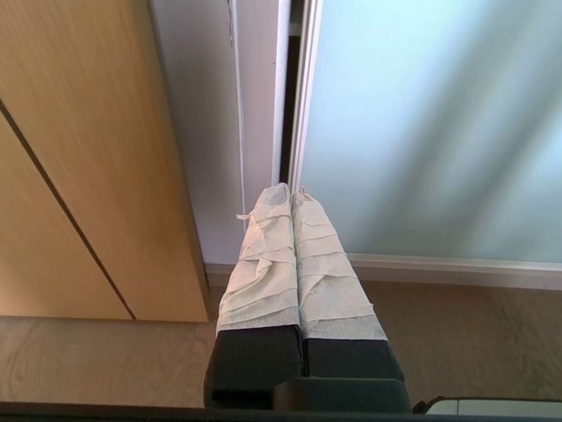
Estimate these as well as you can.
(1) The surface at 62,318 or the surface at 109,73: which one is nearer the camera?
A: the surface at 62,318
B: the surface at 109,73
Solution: B: the surface at 109,73
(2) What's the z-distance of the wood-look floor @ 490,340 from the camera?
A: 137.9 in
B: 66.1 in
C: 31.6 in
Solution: C: 31.6 in
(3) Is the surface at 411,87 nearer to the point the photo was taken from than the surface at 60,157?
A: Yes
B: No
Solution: B: No
